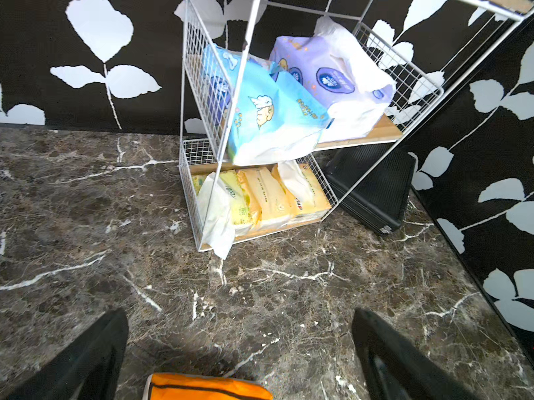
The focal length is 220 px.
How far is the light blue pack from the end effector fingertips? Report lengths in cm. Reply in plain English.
From the end effector fingertips to the light blue pack it is 16.8 centimeters.
